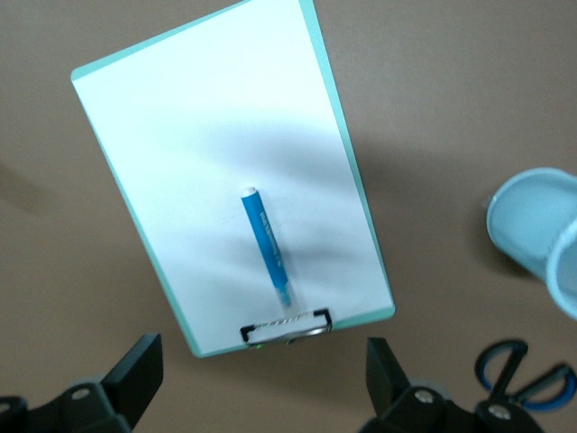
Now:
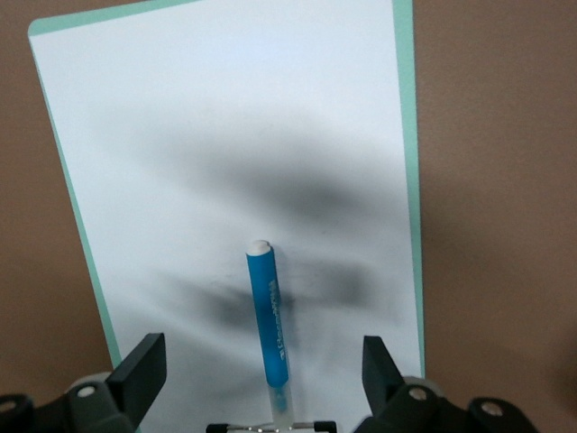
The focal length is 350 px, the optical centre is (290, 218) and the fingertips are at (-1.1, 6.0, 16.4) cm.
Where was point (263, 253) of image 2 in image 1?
[251, 194]
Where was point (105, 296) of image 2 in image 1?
[154, 249]
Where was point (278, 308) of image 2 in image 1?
[270, 231]
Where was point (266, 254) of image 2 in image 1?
[253, 195]
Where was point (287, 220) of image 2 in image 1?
[264, 170]
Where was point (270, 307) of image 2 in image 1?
[264, 230]
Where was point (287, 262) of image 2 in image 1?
[270, 199]
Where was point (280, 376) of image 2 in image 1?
[281, 279]
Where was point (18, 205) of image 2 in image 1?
[80, 195]
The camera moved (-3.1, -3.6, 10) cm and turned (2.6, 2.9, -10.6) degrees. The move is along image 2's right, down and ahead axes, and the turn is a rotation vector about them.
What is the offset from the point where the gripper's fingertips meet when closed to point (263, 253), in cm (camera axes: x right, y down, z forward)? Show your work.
In image 1: (251, 194)
Lens distortion: small
Without the rotation = (251, 194) rotated by (-2.6, -2.9, 10.6) degrees = (237, 201)
Disparity in y = 201 - 253 = -52 px
Pixels from centre = 201 - 218 = -17 px
Depth = (focal length · move down - pixels from centre · move ahead) / disparity = (350 · (-3.6) - (-17) · 10) / (-52) = (-1260 - (-170)) / (-52) = -1090 / (-52) = 21.0 cm
Right of the camera = (x - centre x) · depth / focal length = (263 - 290) · 21.0 / 350 = -1.6 cm
Down from the camera = (y - centre y) · depth / focal length = (253 - 218) · 21.0 / 350 = 2.1 cm
Offset = (right, down, depth) - fingertips = (-1.6, 2.1, 21.0) - (-1.1, 6.0, 16.4) = (-0.5, -3.9, 4.6) cm
Is that point where the fingertips would close? no
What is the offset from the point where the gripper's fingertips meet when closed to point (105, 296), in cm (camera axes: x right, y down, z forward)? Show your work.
In image 1: (154, 249)
Lens distortion: small
Without the rotation = (154, 249) rotated by (-2.6, -2.9, 10.6) degrees = (128, 238)
Disparity in y = 238 - 296 = -58 px
Pixels from centre = 238 - 218 = 20 px
Depth = (focal length · move down - pixels from centre · move ahead) / disparity = (350 · (-3.6) - 20 · 10) / (-58) = (-1260 - 200) / (-58) = -1460 / (-58) = 25.2 cm
Right of the camera ≈ -13.5 cm
Down from the camera ≈ 5.7 cm
Offset = (right, down, depth) - fingertips = (-13.5, 5.7, 25.2) - (-1.1, 6.0, 16.4) = (-12.4, -0.3, 8.8) cm
Is that point where the fingertips would close? no
